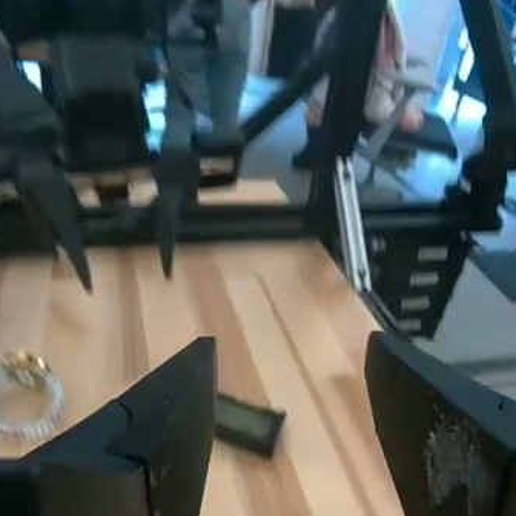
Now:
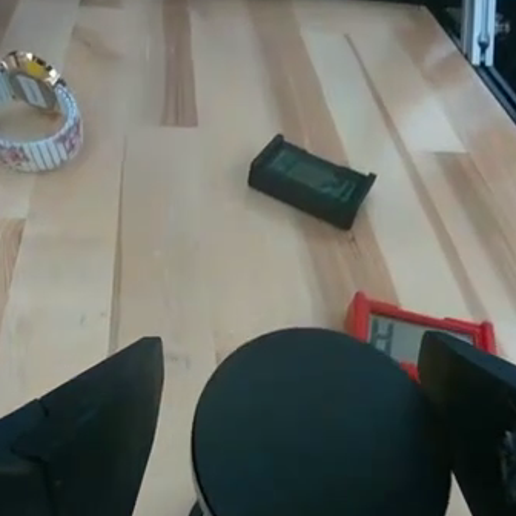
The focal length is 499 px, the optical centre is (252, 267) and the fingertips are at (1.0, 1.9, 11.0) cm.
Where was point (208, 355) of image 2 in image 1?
out of view
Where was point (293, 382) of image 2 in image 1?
out of view
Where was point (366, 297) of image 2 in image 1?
out of view
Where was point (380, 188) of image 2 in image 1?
[292, 417]
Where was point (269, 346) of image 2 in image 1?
out of view
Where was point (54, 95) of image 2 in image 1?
[44, 381]
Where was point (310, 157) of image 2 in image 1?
[238, 403]
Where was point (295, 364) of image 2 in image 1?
out of view
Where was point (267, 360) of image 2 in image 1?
out of view
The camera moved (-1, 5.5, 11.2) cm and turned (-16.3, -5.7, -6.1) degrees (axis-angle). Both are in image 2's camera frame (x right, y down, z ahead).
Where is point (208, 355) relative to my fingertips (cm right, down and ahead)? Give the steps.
In image 1: out of view, so can't triangulate
Depth by eye ≈ 20.8 cm
Right of the camera = (x − centre x) × depth ÷ focal length = (208 − 252) × 20.8 ÷ 499 = -1.8 cm
Down from the camera = (y − centre y) × depth ÷ focal length = (355 − 267) × 20.8 ÷ 499 = 3.7 cm
From the fingertips = (right, down, depth) − fingertips = (-1.8, 3.7, 20.8) − (1.0, 1.9, 11.0) = (-2.8, 1.8, 9.8) cm
Between the fingers? no
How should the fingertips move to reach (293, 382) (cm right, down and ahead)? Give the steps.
In image 1: out of view, so can't triangulate
Depth by eye ≈ 9.3 cm
Right of the camera = (x − centre x) × depth ÷ focal length = (293 − 252) × 9.3 ÷ 499 = 0.8 cm
Down from the camera = (y − centre y) × depth ÷ focal length = (382 − 267) × 9.3 ÷ 499 = 2.1 cm
From the fingertips = (right, down, depth) − fingertips = (0.8, 2.1, 9.3) − (1.0, 1.9, 11.0) = (-0.2, 0.2, -1.7) cm
Between the fingers? yes
